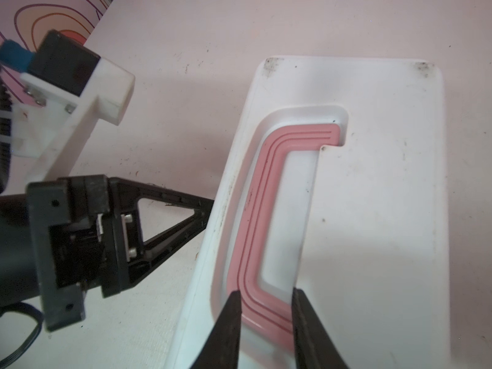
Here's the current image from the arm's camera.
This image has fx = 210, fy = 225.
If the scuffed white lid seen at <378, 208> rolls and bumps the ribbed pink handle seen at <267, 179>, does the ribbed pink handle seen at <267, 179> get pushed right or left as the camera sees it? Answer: Left
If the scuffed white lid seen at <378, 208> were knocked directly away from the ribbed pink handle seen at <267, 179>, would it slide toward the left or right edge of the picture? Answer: Right
